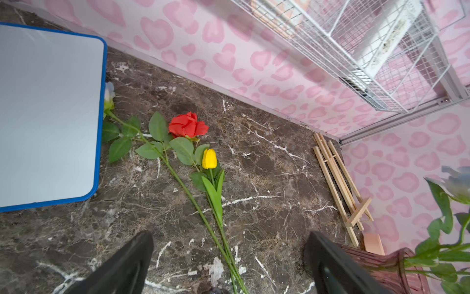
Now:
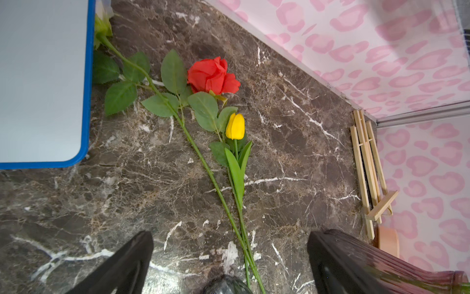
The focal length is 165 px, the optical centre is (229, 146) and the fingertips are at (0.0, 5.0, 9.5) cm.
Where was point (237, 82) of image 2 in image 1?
[206, 127]
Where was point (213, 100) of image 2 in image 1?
[188, 141]
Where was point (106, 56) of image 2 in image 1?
[109, 122]
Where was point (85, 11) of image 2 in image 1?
[97, 99]
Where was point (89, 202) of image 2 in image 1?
[95, 230]
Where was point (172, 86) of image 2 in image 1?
[157, 136]
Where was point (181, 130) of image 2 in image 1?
[166, 167]
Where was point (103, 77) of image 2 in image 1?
[108, 137]
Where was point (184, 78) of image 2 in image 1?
[166, 129]
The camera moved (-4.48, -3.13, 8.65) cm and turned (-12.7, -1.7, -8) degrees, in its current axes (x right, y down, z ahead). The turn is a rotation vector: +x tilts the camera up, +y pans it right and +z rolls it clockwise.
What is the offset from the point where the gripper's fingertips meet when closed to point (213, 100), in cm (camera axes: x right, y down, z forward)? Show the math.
Match in image 1: (188, 141)
Lens distortion: small
Without the rotation = (188, 141) rotated by (12.7, 1.7, 8) degrees = (196, 98)
Disparity in x = 196 - 213 = -17 px
Pixels from centre = 196 - 229 = -33 px
Depth = (focal length * move right - pixels from centre * move ahead) / disparity = (165 * (-4.48) - (-33) * 8.65) / (-17) = (-739.2 - (-285.45)) / (-17) = -453.75 / (-17) = 26.7 cm
Right of the camera ~ -2.7 cm
Down from the camera ~ -7.1 cm
Offset = (right, down, depth) - fingertips = (-2.7, -7.1, 26.7) - (0.0, 5.0, 9.5) = (-2.7, -12.1, 17.2) cm
Between the fingers? no
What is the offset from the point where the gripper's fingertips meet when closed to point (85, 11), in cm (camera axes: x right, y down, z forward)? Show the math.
Match in image 1: (97, 99)
Lens distortion: small, but non-square pixels can throw off triangulation
Depth by eye ~ 18.6 cm
Right of the camera ~ -16.3 cm
Down from the camera ~ -14.4 cm
Offset = (right, down, depth) - fingertips = (-16.3, -14.4, 18.6) - (0.0, 5.0, 9.5) = (-16.3, -19.4, 9.1) cm
Between the fingers? no
